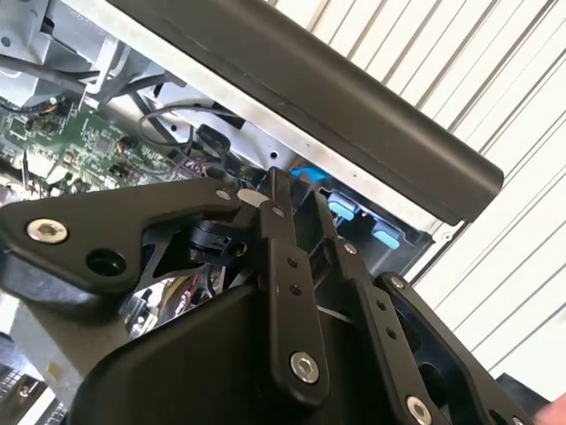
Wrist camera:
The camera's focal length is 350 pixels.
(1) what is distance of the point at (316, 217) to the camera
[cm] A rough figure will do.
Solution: 15
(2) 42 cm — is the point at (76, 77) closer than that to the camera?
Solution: Yes
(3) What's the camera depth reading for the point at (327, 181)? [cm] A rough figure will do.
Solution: 20
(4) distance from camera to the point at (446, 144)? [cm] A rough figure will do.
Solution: 17
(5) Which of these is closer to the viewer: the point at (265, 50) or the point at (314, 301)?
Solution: point at (314, 301)
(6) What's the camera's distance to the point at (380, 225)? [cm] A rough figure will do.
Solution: 20
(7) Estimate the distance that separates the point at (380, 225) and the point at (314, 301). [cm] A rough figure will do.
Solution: 13
